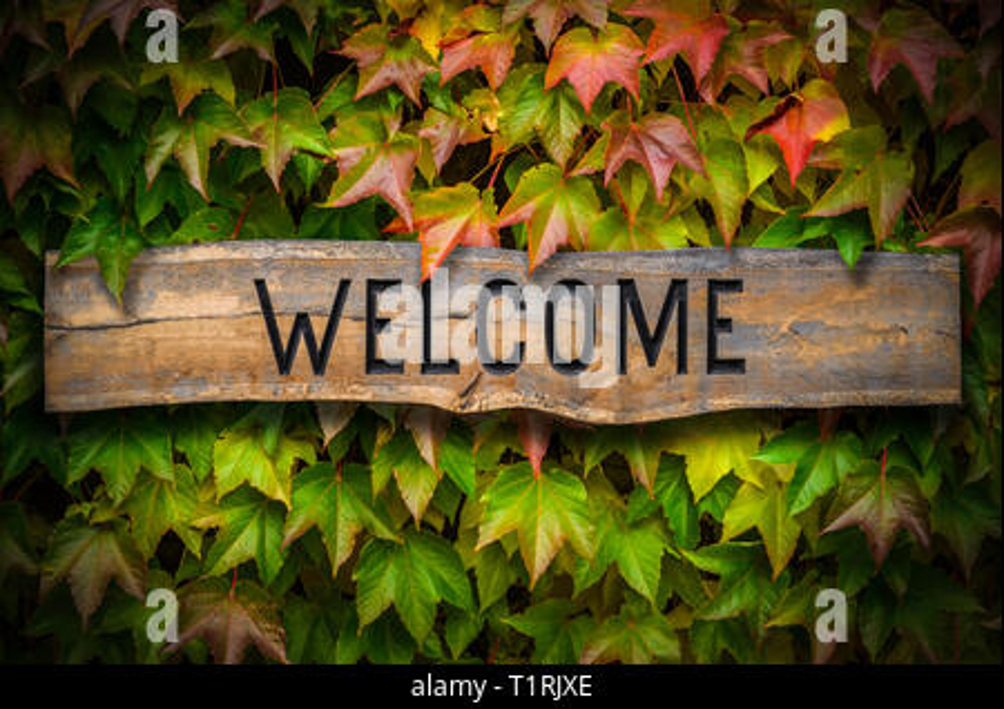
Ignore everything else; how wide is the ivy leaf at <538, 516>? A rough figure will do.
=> I'd put it at 0.11 meters.
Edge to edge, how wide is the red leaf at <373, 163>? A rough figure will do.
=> Somewhere near 0.09 meters.
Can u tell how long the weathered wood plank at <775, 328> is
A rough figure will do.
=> It's 0.84 meters long.
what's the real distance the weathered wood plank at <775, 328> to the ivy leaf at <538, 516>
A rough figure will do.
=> Around 0.28 meters, point to point.
